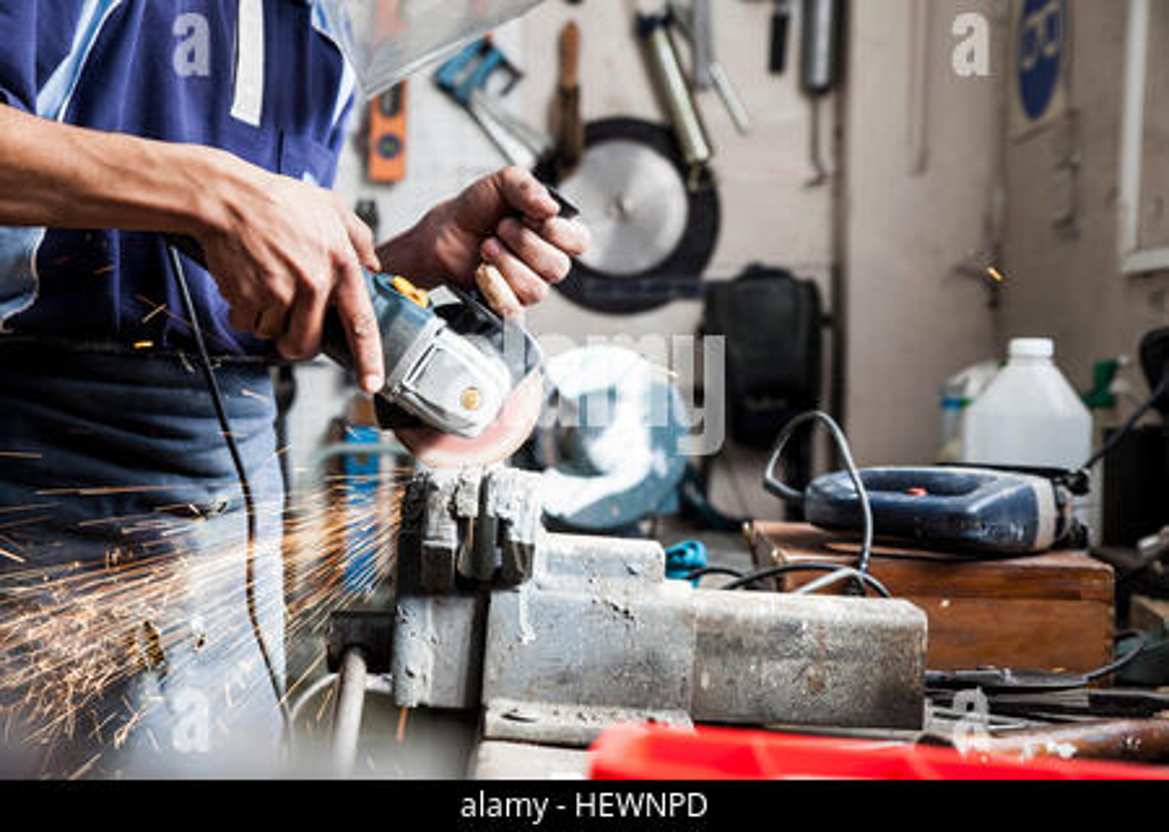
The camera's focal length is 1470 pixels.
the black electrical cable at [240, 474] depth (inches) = 42.9
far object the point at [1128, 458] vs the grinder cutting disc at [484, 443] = point at [1128, 458]
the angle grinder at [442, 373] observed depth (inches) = 38.4
